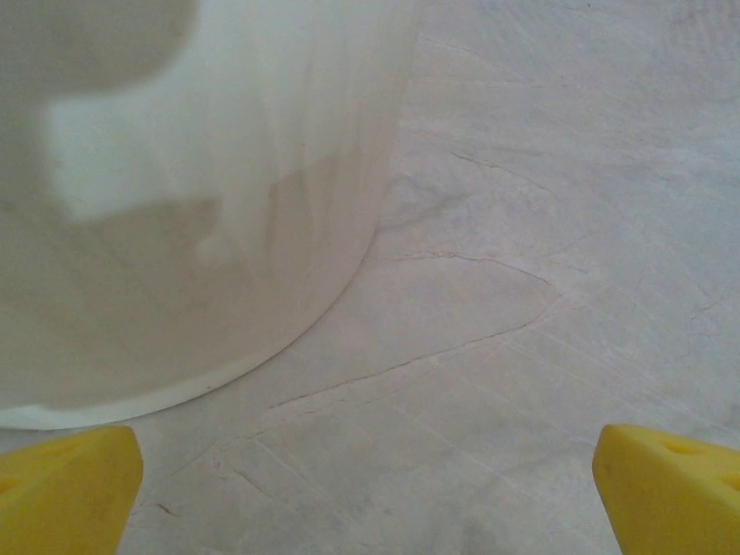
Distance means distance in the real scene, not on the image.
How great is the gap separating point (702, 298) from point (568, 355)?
68 mm

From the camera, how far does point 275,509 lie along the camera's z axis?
130 mm

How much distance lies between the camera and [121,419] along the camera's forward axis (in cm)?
13.9

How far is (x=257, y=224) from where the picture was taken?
9.7cm

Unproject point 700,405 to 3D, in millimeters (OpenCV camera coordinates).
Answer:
(116, 43, 154)

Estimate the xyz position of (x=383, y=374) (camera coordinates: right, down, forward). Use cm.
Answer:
(0.7, 3.3, 15.6)

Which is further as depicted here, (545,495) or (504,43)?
(504,43)

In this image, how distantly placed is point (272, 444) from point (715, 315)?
17.4 centimetres

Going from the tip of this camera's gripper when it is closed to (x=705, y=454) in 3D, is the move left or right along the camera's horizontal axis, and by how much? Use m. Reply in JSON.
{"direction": "right", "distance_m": 0.056}

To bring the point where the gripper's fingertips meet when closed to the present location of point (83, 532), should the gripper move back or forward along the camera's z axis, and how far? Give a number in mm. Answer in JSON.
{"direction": "back", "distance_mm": 17}

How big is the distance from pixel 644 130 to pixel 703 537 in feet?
0.78

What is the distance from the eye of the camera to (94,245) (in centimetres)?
7.6

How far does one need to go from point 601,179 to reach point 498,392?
129 millimetres

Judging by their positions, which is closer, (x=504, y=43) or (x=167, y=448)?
(x=167, y=448)

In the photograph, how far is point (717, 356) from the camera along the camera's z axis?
0.17 metres

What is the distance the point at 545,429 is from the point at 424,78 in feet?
0.67

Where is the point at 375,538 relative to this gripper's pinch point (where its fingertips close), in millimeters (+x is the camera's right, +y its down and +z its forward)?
(3, 38, 34)

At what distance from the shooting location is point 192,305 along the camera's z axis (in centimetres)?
10.4

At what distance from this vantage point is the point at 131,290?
89mm

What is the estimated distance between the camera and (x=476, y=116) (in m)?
0.24

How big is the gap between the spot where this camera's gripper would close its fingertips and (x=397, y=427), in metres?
0.06

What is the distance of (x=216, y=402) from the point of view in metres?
0.15

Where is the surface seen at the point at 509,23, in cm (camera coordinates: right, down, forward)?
(9.9, -17.4, 30.7)

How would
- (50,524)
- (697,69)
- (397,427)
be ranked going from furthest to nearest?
(697,69)
(397,427)
(50,524)

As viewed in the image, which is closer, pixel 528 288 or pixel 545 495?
pixel 545 495

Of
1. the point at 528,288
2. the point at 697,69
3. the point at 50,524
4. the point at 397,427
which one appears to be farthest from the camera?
the point at 697,69

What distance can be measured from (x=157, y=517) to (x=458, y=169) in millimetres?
183
